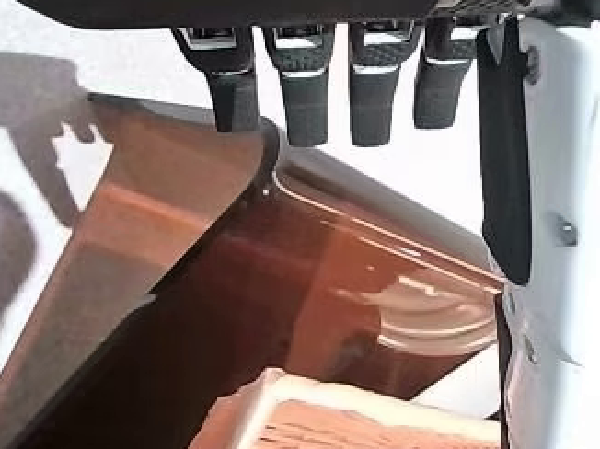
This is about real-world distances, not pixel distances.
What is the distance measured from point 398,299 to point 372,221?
79 mm

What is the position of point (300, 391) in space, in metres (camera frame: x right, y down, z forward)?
(0.001, 0.061, 0.225)

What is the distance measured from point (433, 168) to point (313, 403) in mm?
670

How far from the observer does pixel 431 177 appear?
855 millimetres

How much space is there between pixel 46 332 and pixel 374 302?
342mm

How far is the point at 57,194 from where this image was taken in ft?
1.84

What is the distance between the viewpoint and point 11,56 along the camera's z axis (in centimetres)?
52.6

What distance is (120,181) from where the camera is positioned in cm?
59.2

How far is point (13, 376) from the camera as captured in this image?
557mm

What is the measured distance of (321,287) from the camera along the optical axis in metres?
0.34

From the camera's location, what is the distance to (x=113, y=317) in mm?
600

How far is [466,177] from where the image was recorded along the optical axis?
35.49 inches

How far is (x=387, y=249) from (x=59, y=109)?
36.7cm

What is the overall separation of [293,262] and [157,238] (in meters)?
0.34

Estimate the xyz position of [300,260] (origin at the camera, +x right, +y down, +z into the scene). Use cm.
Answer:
(0.1, 1.8, 31.6)

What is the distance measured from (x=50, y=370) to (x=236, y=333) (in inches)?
11.71

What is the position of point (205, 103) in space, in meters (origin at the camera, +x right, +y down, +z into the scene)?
(-0.101, -0.130, 0.636)

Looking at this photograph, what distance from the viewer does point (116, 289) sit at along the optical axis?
60.1cm
